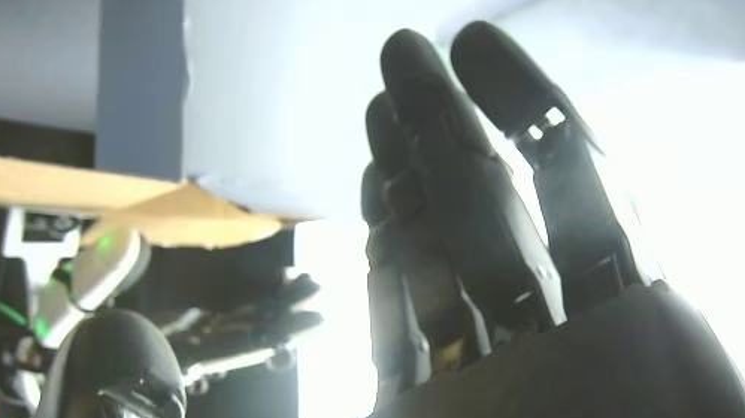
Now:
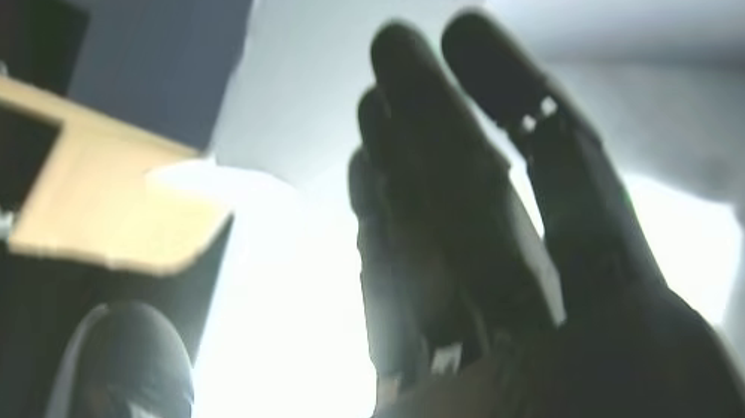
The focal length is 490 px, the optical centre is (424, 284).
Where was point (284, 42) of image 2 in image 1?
[227, 56]
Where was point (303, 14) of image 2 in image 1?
[238, 24]
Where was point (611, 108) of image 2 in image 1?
[608, 18]
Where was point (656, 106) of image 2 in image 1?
out of view
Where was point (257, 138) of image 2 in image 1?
[229, 154]
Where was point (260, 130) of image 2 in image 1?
[229, 146]
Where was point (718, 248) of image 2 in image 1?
out of view
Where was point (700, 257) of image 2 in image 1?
out of view
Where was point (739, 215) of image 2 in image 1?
out of view
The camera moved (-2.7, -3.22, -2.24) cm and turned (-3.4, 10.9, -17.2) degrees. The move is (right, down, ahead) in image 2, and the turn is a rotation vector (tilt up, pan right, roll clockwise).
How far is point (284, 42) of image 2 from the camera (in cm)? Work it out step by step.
Match in image 1: (227, 56)
Lens distortion: small
With the camera's turn undone = (227, 56) rotated by (3.4, -10.9, 17.2) degrees = (195, -72)
Parallax in y = -72 - 42 = -114 px
Pixels from centre = -72 - 284 = -356 px
Depth = (focal length * move down - pixels from centre * move ahead) / parallax = (490 * (-3.22) - (-356) * (-2.24)) / (-114) = (-1577.8 - 797.44) / (-114) = -2375.24 / (-114) = 20.8 cm
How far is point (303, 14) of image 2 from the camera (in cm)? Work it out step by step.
Match in image 1: (238, 24)
Lens distortion: small
With the camera's turn undone = (238, 24) rotated by (3.4, -10.9, 17.2) degrees = (218, -102)
Parallax in y = -102 - 14 = -116 px
Pixels from centre = -102 - 284 = -386 px
Depth = (focal length * move down - pixels from centre * move ahead) / parallax = (490 * (-3.22) - (-386) * (-2.24)) / (-116) = (-1577.8 - 864.64) / (-116) = -2442.44 / (-116) = 21.1 cm
